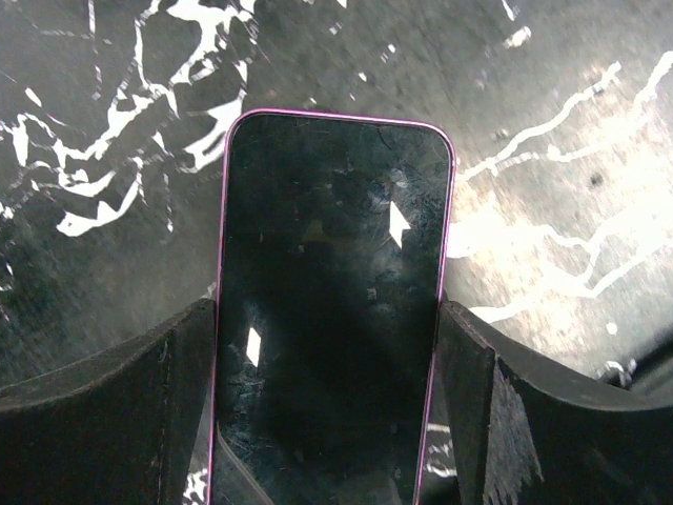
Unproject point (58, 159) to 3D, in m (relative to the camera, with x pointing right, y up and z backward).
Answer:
(-0.096, 0.032, -0.159)

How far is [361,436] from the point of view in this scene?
151 mm

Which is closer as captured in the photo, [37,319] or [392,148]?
[392,148]

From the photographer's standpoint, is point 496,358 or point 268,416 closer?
point 496,358

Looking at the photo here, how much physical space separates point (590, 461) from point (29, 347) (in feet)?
0.604

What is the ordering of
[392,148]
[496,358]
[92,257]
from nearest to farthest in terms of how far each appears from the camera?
[496,358]
[392,148]
[92,257]

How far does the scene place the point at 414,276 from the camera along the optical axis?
0.144 metres

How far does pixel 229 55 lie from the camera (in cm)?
14.9

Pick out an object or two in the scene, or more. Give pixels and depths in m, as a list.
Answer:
- phone [330, 210]: 0.143 m

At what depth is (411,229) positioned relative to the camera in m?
0.142

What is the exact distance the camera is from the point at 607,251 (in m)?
0.144

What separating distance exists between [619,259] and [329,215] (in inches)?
3.74

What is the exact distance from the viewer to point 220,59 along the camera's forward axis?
14.9 centimetres

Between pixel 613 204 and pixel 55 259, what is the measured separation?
19.0cm

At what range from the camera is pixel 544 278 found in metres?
0.147

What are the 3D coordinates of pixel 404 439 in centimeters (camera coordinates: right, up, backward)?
(2.3, -6.2, -15.0)

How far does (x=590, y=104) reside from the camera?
139 millimetres

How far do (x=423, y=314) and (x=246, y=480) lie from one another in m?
0.084
